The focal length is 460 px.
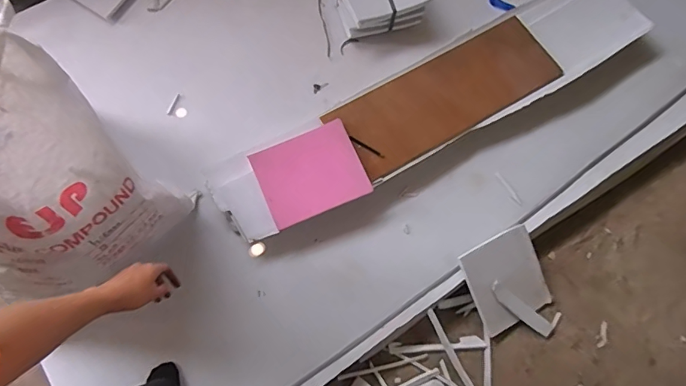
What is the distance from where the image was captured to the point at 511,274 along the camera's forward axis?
130.2 centimetres

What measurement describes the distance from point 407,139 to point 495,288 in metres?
0.456

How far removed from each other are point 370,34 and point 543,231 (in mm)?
755

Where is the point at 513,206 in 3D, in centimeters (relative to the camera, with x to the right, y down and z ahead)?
(45.7, 3.4, 130.6)

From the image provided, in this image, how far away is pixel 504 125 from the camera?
1.338 m

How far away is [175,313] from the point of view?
3.733 ft

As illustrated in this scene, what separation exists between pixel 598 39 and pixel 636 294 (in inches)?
29.06

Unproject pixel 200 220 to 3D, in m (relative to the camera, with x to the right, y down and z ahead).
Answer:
(-0.377, 0.072, 1.180)

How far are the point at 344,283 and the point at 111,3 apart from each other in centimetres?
106.2

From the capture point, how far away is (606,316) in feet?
4.457

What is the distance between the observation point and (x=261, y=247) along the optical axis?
119.7 cm

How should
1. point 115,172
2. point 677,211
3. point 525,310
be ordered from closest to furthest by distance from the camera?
point 115,172 → point 525,310 → point 677,211

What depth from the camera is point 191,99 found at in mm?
1269

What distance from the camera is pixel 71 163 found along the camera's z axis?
2.170ft

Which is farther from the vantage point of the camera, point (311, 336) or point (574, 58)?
point (574, 58)

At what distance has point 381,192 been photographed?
4.168ft

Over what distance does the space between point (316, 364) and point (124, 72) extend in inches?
36.60

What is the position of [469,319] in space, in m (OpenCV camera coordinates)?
(0.331, 0.334, 1.288)

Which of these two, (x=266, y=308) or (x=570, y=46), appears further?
(x=570, y=46)

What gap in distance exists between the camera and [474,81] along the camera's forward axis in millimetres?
1361

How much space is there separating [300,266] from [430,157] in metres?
0.460

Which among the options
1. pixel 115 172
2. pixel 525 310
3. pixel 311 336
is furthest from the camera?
pixel 525 310

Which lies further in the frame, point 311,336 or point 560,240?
point 560,240
